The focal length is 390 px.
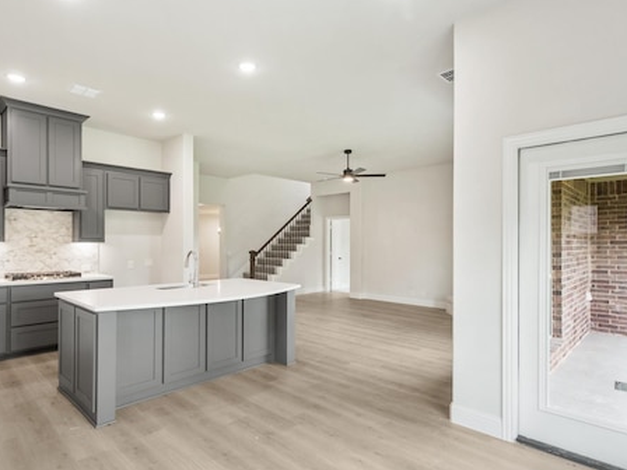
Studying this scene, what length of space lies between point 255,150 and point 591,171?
5.32 meters

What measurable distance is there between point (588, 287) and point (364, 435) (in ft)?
5.92

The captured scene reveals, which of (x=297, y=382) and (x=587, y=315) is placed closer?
(x=587, y=315)

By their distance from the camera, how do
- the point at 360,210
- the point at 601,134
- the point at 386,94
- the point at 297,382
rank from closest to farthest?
the point at 601,134 < the point at 297,382 < the point at 386,94 < the point at 360,210

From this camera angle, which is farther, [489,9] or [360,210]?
[360,210]

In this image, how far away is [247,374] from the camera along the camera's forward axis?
159 inches

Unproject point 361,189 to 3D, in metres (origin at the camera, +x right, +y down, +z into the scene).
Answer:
(1.13, -1.11, 9.61)

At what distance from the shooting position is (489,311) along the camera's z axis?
2.92 meters

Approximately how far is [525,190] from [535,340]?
1.02 metres

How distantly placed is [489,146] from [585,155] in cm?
57

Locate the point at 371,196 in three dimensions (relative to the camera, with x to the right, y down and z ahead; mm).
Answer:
(1341, -923, 9467)

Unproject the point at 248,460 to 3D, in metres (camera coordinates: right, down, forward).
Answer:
(-0.42, 1.43, 2.46)

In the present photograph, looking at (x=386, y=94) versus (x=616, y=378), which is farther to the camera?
(x=386, y=94)

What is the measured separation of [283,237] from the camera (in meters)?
11.0

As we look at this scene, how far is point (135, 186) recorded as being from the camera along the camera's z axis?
18.5ft

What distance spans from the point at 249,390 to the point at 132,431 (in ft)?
3.63

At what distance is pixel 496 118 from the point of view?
2881 millimetres

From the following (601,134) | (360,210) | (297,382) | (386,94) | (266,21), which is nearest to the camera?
(601,134)

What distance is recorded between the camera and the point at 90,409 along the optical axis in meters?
2.89

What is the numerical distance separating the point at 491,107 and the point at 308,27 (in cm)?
151

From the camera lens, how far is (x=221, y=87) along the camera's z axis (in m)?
4.17

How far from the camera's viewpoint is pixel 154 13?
110 inches

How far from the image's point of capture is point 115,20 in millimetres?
2859
